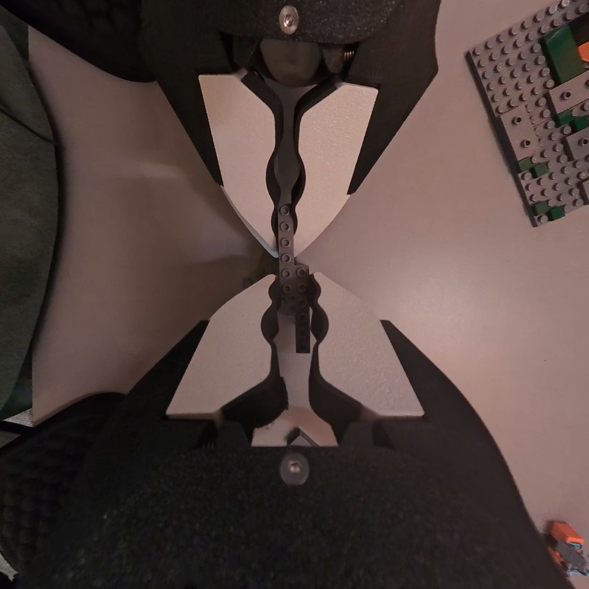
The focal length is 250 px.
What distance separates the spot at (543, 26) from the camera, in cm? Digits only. 15.9
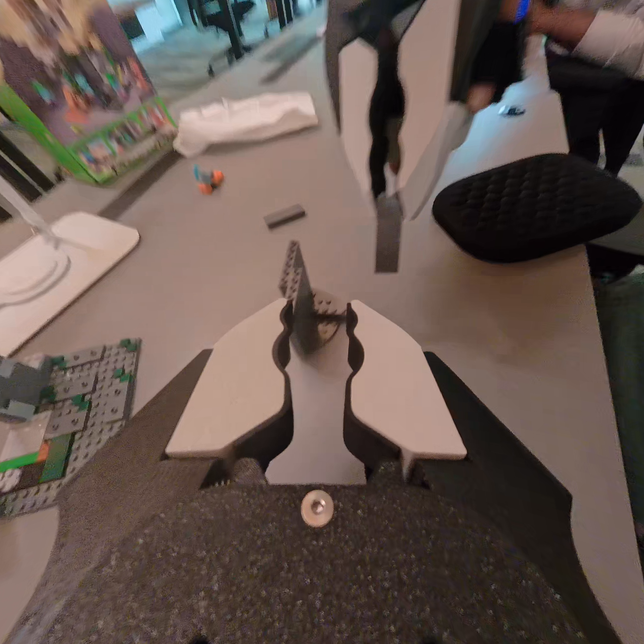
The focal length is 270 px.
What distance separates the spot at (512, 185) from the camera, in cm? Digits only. 28.9
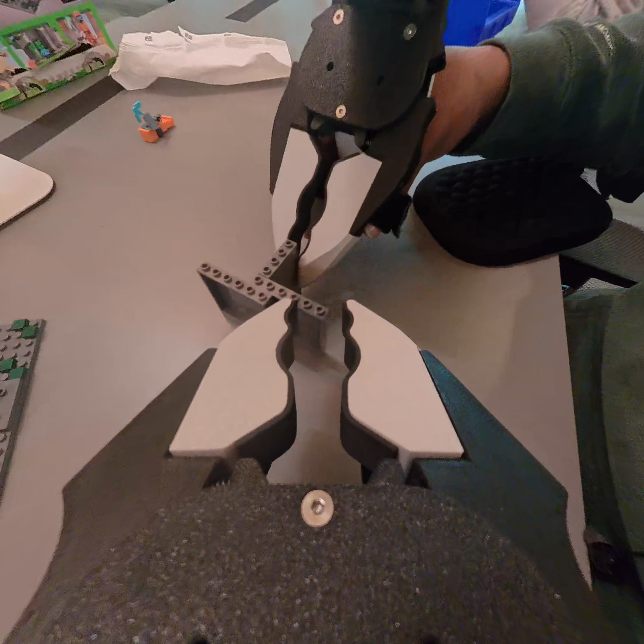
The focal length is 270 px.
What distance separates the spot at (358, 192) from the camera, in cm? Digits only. 15.4
